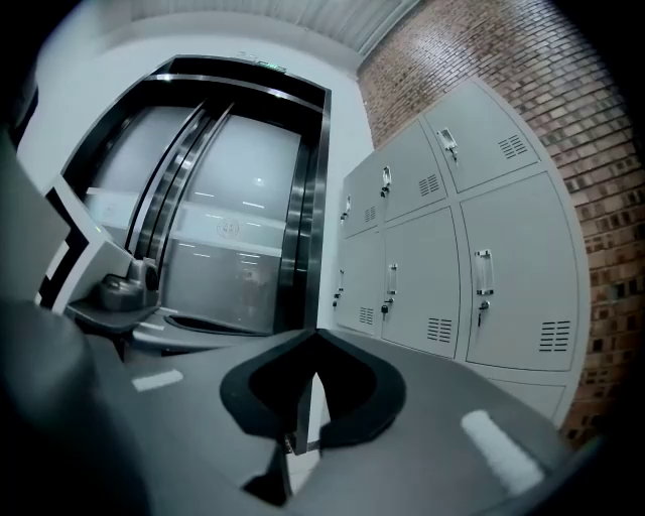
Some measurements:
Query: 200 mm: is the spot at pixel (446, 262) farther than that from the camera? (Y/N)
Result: Y
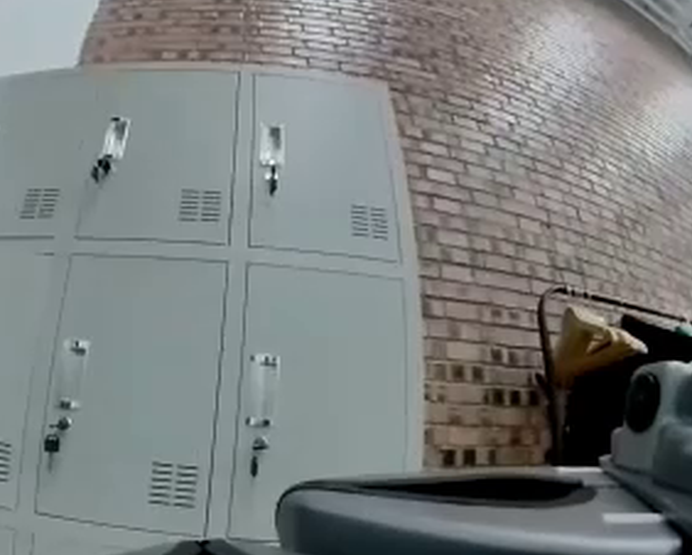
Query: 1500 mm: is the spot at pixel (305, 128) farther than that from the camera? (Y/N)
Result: N
